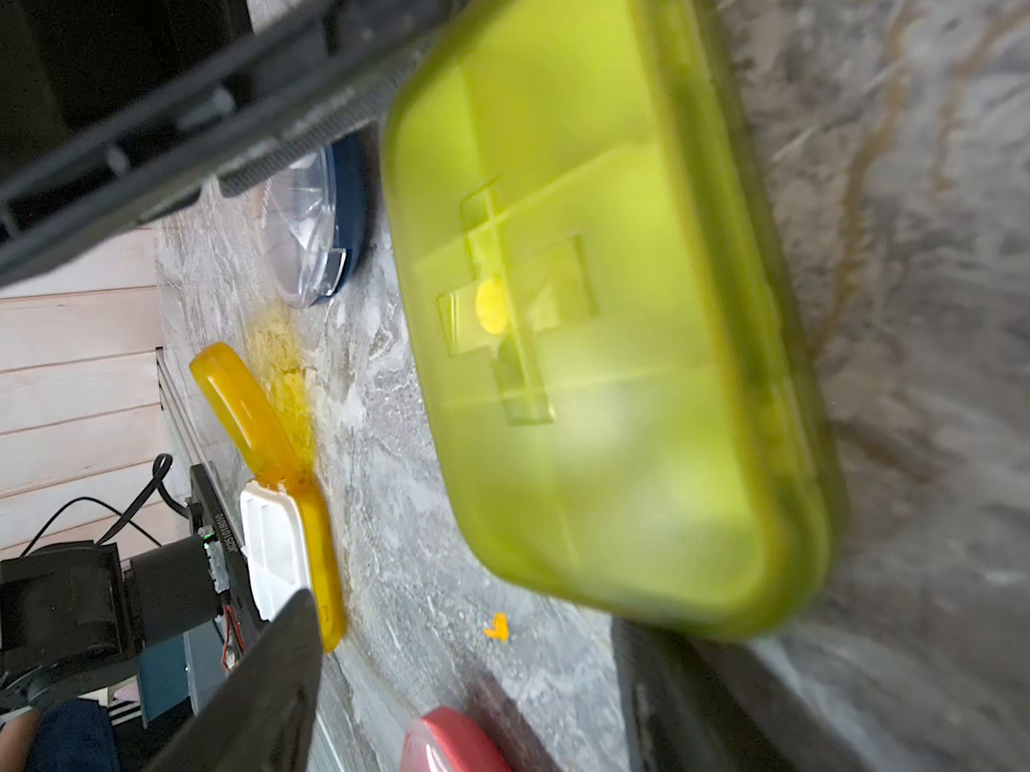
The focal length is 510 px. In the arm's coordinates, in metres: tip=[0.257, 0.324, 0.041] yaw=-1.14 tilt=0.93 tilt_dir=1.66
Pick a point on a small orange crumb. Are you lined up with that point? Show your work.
Small orange crumb: pixel (496, 626)
Where the gripper would land if lowered straight down: (519, 592)
Gap right in the image ~ -0.028 m
Gap up in the image ~ -0.035 m
Image right, in the arm's axes = (cos(yaw), sin(yaw)) = (cos(-1.14), sin(-1.14)) = (0.418, -0.909)
Image up, in the arm's axes = (-sin(yaw), cos(yaw)) = (0.909, 0.418)
Move = gap right * image right + gap up * image up = -0.028 * (0.418, -0.909) + (-0.035) * (0.909, 0.418) = (-0.044, 0.011) m
Goal = tip + move = (0.257, 0.324) + (-0.044, 0.011) = (0.213, 0.335) m
Distance to move = sqrt((-0.044)**2 + 0.011**2) = 0.045 m
Lined up (within 0.02 m)? 0.045 >= 0.02, so no
